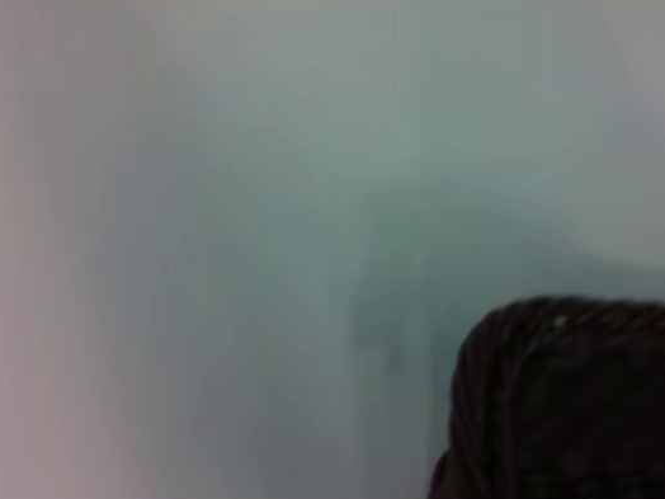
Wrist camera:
depth reading for the spot at pixel (378, 309): 32.5cm
depth reading for the spot at pixel (183, 99): 34.6cm
depth reading for the spot at pixel (574, 282): 35.4cm
depth reading for the spot at pixel (434, 377): 31.7cm
